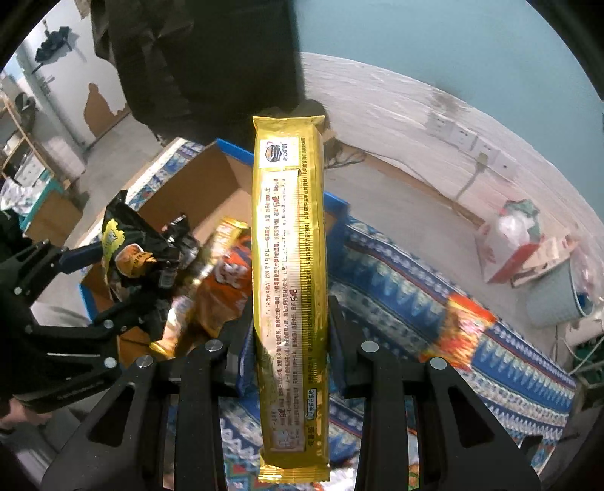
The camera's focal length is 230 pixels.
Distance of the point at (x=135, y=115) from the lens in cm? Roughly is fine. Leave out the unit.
59
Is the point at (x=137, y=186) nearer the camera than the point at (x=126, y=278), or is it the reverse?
point at (x=126, y=278)
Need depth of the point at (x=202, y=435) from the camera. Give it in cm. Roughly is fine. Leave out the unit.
4
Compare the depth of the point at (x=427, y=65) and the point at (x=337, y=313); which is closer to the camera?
point at (x=337, y=313)
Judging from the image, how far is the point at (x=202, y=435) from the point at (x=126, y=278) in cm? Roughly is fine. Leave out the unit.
13
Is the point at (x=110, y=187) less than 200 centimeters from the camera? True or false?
True
